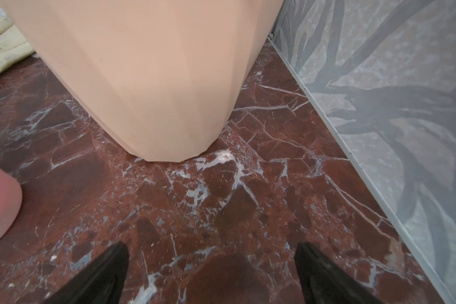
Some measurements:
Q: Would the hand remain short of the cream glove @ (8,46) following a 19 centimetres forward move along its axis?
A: Yes
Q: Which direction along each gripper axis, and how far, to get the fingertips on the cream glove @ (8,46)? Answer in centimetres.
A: Left 32.3 centimetres / up 9.7 centimetres / forward 25.0 centimetres
